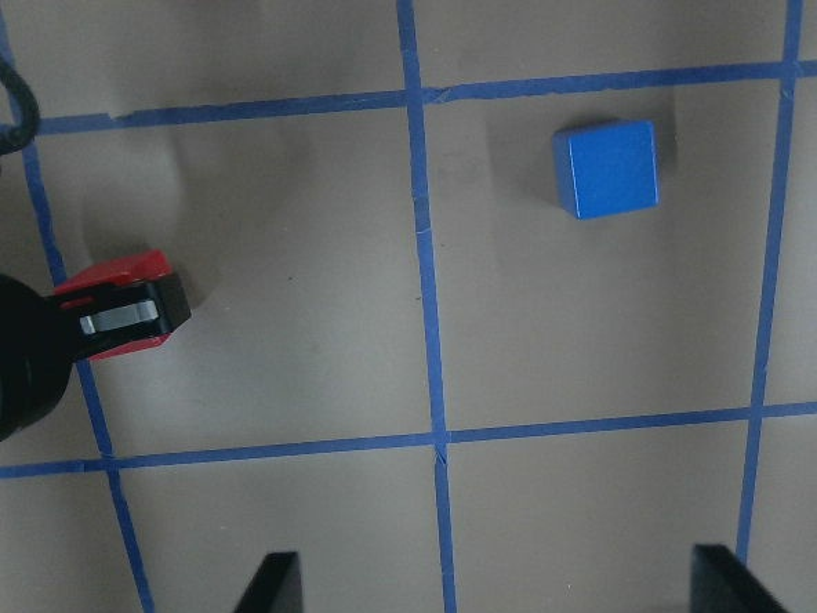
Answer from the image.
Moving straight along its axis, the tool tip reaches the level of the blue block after 8.7in.
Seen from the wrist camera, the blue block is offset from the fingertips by 3.1in right.
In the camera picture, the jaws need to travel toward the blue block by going up.
